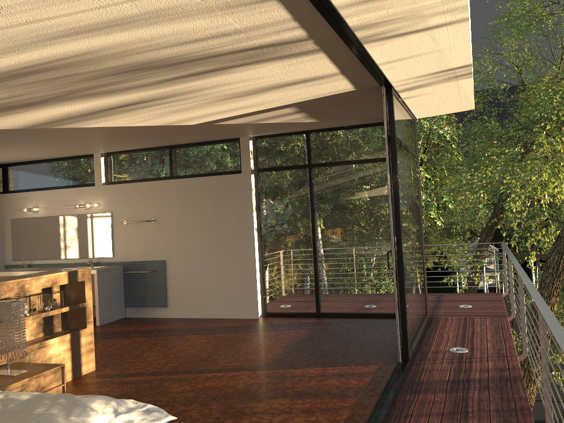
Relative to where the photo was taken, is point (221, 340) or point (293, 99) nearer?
point (293, 99)

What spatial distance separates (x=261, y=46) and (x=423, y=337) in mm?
3548

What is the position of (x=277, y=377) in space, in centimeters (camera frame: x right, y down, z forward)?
(-4, 141, 434)

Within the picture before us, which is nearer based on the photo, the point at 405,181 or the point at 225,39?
the point at 225,39

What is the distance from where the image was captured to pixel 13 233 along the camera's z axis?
8.48 m

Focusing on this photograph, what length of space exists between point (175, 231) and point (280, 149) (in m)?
1.94

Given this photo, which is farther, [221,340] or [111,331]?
[111,331]

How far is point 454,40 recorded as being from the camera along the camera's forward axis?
12.2 feet

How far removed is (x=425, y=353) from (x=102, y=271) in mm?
4671

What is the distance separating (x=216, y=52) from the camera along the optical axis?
310 centimetres

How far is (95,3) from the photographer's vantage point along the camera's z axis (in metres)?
2.32

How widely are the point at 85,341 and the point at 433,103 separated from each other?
4402 millimetres

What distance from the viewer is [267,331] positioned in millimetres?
6130

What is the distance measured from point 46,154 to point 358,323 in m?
4.81

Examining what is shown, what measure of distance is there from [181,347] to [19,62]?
3.65m

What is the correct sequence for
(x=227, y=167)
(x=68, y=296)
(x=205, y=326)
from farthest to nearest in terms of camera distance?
(x=227, y=167)
(x=205, y=326)
(x=68, y=296)

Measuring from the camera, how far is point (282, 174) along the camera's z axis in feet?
22.6

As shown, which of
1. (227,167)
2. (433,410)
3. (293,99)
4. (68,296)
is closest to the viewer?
(433,410)

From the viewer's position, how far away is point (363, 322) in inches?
246

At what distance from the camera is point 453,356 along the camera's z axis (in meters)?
4.54

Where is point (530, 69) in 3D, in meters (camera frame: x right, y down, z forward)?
(9.41, -5.38, 18.51)

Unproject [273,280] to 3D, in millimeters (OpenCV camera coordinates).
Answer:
(-114, 933, 6957)

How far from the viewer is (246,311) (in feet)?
22.9
